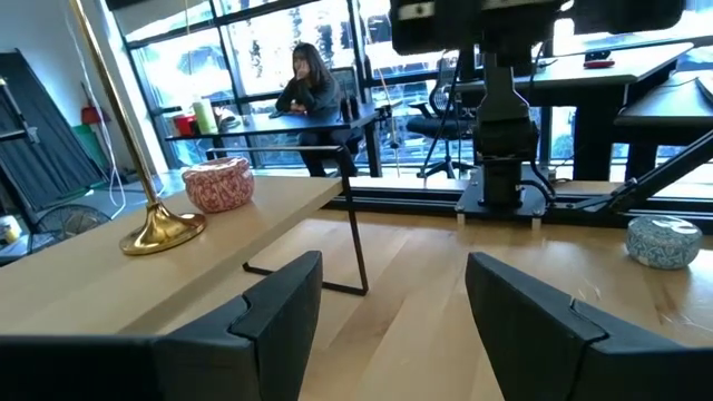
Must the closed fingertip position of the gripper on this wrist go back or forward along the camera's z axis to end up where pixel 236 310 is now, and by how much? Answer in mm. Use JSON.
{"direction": "back", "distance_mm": 42}

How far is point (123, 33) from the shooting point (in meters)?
4.203

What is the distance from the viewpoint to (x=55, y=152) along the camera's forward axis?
335.8 centimetres

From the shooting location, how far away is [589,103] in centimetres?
77.1

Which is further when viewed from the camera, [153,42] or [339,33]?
[153,42]

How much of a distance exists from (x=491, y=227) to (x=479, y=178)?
0.461 ft

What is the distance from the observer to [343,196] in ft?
2.308

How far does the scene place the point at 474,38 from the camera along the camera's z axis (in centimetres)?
27.5

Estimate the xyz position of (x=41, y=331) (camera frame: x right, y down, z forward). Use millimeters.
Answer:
(-182, 73, 204)

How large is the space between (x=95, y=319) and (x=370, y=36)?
11.348ft

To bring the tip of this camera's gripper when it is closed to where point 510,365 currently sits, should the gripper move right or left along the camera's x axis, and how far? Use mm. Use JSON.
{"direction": "right", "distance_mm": 23}

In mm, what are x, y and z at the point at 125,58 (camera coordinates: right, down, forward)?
(-2795, -1734, 4252)

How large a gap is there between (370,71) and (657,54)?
8.696 ft

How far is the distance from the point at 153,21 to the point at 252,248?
15.920ft

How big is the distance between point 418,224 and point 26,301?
47.7 centimetres

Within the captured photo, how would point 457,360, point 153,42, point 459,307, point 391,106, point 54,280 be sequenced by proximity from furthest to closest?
point 153,42
point 391,106
point 459,307
point 457,360
point 54,280

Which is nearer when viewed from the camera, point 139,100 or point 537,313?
point 537,313

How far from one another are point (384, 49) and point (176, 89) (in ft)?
8.687

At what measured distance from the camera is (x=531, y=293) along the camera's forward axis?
0.075 m

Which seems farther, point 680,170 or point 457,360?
point 680,170

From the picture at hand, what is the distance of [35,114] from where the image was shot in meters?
3.264

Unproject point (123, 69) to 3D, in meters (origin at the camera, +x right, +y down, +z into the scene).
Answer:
(-2.829, -1.605, 4.264)

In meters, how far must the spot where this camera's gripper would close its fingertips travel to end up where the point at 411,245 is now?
0.427

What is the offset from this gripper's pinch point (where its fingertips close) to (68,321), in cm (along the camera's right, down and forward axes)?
(-18.2, 5.0, 10.1)

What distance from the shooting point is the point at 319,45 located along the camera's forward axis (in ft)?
11.419

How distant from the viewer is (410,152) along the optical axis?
317.2 centimetres

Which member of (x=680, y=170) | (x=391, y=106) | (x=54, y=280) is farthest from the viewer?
(x=391, y=106)
